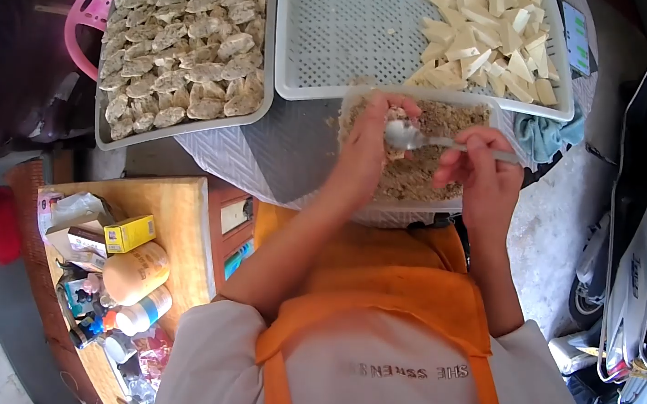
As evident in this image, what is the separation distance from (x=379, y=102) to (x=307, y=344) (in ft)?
0.694

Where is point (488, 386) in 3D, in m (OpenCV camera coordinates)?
(0.131, 0.147, 0.160)

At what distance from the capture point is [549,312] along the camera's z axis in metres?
1.072

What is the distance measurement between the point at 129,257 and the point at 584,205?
183.6 cm

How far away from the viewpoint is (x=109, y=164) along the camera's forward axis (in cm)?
113.0

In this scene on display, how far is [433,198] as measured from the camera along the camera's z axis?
1.107ft

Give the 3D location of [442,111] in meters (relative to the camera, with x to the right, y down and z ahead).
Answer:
(0.153, -0.121, 0.331)

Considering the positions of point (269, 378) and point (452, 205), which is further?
point (452, 205)

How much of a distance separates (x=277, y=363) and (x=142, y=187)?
1.934 ft

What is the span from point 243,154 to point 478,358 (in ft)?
1.268

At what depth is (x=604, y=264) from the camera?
0.688 meters

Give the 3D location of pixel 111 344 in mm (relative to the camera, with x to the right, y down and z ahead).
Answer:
(-600, 376, 536)

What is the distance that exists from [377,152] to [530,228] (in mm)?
1179

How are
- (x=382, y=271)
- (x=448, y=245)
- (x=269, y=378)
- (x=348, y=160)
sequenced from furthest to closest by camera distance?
(x=448, y=245) → (x=382, y=271) → (x=348, y=160) → (x=269, y=378)

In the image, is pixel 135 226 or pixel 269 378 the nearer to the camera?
pixel 269 378

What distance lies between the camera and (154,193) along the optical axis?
0.577 m

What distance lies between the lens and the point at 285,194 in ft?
1.345

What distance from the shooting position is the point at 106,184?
22.29 inches

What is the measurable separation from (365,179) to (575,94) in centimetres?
48.7

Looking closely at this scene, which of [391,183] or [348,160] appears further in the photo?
[391,183]

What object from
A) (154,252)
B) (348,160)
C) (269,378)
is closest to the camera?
(269,378)

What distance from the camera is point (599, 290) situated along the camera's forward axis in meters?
0.677

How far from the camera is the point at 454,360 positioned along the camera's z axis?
20.2 centimetres
